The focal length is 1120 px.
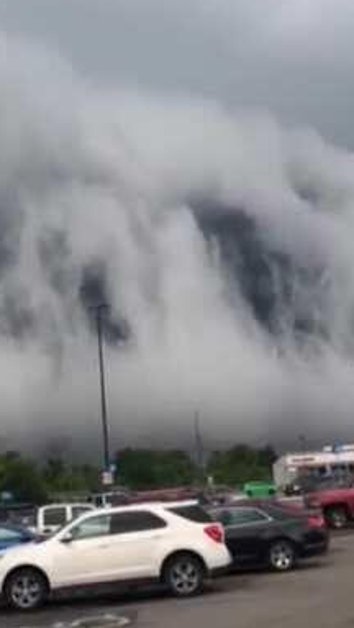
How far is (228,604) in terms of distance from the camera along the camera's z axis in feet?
55.9

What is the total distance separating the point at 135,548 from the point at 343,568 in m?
5.03

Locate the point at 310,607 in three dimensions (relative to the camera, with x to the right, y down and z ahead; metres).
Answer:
(1.85, 4.07, 15.85)

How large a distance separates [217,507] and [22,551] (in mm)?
6438

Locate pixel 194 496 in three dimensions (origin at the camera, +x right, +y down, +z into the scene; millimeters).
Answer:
(576, 6204, 38585)

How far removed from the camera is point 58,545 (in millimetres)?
18661

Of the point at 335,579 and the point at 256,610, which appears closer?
the point at 256,610

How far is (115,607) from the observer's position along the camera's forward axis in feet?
59.2

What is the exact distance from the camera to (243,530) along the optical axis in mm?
22645

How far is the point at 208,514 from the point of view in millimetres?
21206

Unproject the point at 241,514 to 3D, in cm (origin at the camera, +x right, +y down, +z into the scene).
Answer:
(132, 410, 2329)

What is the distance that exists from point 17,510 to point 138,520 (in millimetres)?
25396

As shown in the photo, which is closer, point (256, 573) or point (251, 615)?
point (251, 615)

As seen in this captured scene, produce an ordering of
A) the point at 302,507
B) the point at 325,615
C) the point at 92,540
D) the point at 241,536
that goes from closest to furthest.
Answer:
the point at 325,615
the point at 92,540
the point at 241,536
the point at 302,507

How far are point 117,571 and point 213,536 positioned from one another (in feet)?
5.64

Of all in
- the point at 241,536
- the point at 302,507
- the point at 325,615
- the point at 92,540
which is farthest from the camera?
the point at 302,507

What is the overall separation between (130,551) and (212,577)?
236 centimetres

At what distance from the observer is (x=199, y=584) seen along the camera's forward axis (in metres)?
18.8

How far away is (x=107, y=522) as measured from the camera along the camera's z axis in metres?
18.9

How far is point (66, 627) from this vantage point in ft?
52.1

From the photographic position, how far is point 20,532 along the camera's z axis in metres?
24.8

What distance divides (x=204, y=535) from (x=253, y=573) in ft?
14.0

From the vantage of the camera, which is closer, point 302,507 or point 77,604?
point 77,604
